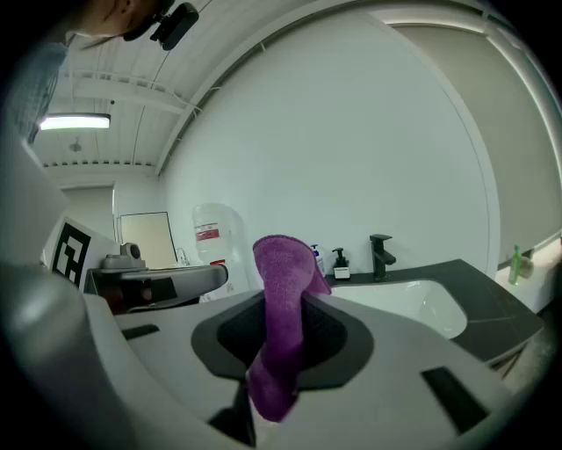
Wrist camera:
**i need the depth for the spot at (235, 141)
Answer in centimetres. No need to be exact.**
About 92 centimetres from the camera.

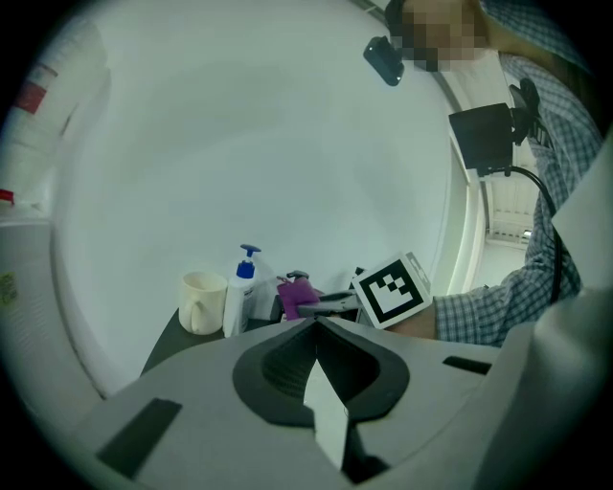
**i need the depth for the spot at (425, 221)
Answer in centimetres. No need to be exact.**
About 55 centimetres from the camera.

